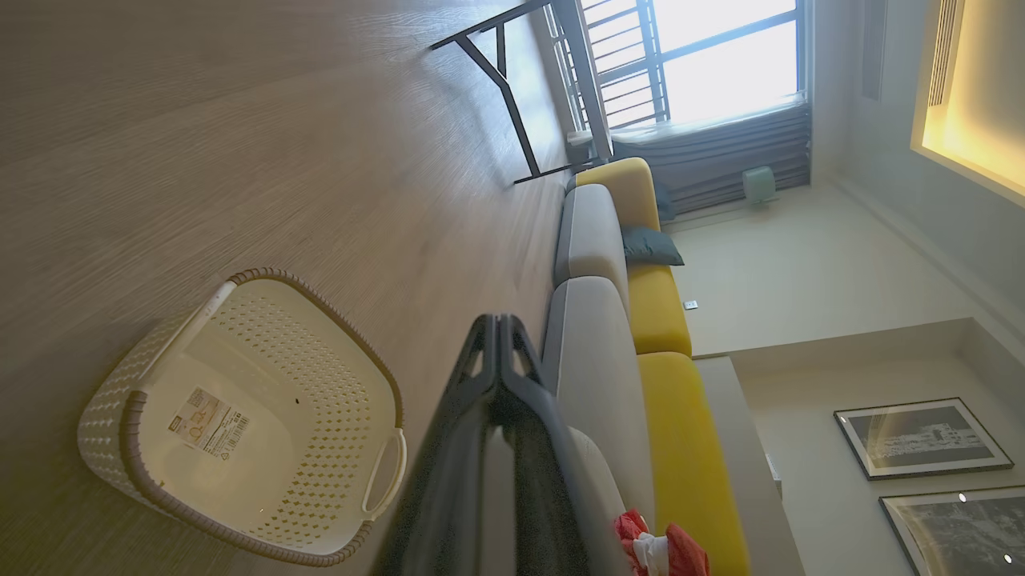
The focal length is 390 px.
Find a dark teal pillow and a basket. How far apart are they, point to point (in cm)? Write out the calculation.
Dark teal pillow: pixel (649, 246), depth ≈ 289.9 cm
Basket: pixel (240, 425), depth ≈ 48.0 cm
Gap across the image ≈ 144.3 cm
Depth gap = 289.9 - 48.0 = 241.9 cm
Total distance = √(gap across the image² + depth gap²) = √(144.3² + 241.9²) = 281.7 cm
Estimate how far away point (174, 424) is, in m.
0.416
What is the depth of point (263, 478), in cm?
48.9
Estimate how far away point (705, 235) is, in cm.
360.5
